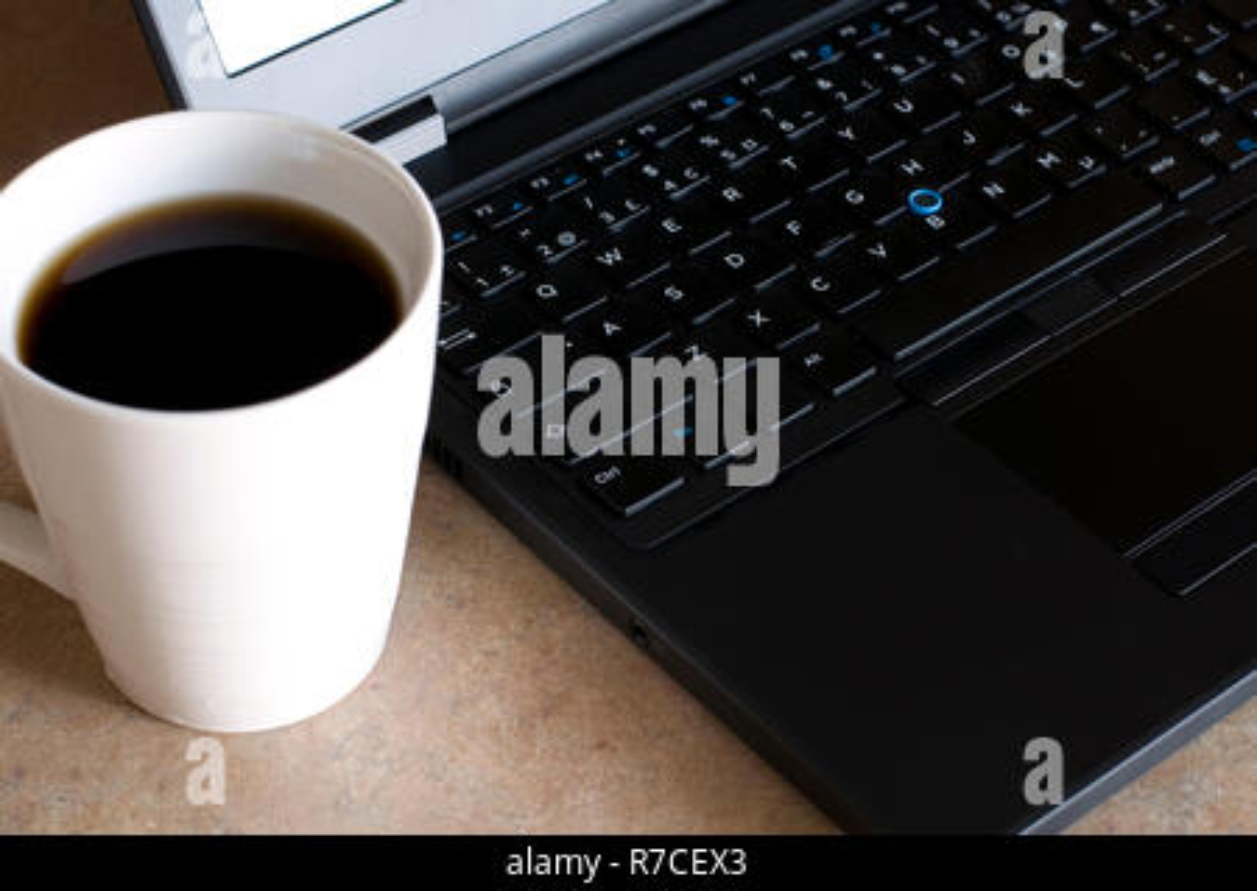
**Question:** How long is the ctrl key at pixel column 629, row 484 (cm)? Reply in plain English.
**Answer:** Judging from the image, the ctrl key at pixel column 629, row 484 is about 2.3 centimetres long.

**Question:** Estimate the camera's range to the laptop key at pixel column 1006, row 266. Report lengths in cm. Reply in plain English.
**Answer:** The estimated depth of the laptop key at pixel column 1006, row 266 from the camera is 68.7 centimetres.

**Question:** Longest visible extent of the black coffee in mug (cm)? Reply in plain English.
**Answer:** The physical length of the black coffee in mug comes to roughly 7.9 centimetres.

